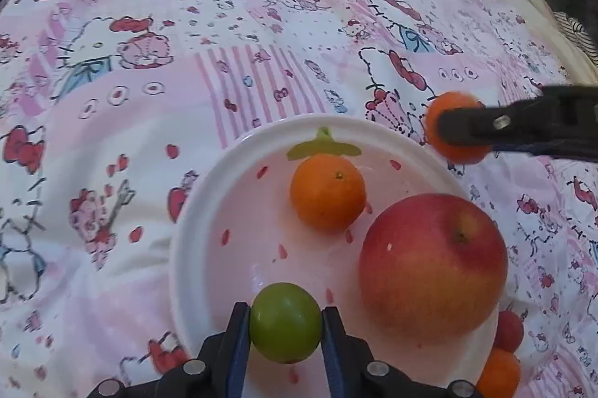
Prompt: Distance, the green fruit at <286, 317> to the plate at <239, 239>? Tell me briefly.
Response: Just about 66mm.

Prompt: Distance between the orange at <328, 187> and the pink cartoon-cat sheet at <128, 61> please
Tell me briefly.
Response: Somewhere around 177mm.

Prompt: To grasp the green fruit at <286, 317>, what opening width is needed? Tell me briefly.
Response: Around 27mm across.

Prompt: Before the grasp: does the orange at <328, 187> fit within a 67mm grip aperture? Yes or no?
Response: yes

